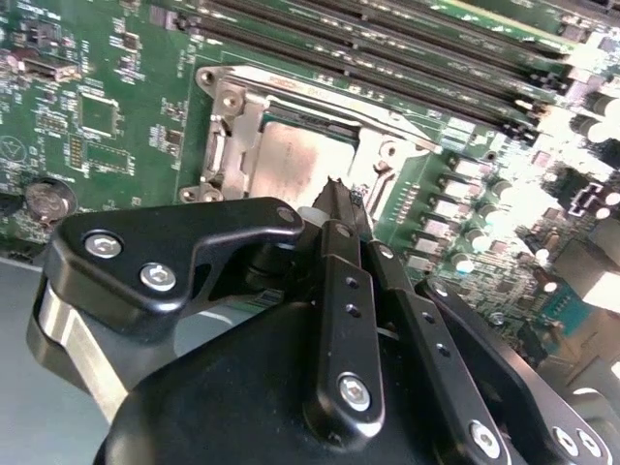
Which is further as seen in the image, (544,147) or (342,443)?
(544,147)

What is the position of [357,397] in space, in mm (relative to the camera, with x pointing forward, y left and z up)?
(63, -8, -28)

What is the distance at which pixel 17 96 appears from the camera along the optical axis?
16.6cm

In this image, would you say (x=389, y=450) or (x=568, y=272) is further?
(x=568, y=272)

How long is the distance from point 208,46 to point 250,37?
0.061 ft

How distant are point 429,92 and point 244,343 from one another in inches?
5.01

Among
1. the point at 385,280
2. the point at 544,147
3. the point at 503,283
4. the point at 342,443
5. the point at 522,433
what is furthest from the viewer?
the point at 503,283

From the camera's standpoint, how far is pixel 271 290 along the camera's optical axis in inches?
4.45

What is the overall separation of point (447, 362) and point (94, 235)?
7.5cm

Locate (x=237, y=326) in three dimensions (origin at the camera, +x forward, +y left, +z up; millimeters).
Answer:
(76, 14, -19)

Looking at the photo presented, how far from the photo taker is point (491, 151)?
0.167 meters

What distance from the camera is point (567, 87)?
13.8 centimetres

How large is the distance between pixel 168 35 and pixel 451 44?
110 millimetres

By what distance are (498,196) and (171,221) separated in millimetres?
143

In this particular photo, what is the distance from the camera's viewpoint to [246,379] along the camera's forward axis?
65mm

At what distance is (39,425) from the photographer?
14.2 centimetres

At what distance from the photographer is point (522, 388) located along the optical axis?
0.090 metres

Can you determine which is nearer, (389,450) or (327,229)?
(389,450)

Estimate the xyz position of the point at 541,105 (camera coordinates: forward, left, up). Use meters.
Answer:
(0.143, -0.087, 0.047)

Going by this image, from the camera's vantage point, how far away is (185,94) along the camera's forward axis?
0.531ft

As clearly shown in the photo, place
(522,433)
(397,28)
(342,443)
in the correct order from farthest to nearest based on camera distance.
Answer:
1. (397,28)
2. (522,433)
3. (342,443)

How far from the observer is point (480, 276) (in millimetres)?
200

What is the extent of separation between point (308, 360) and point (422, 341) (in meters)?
0.028
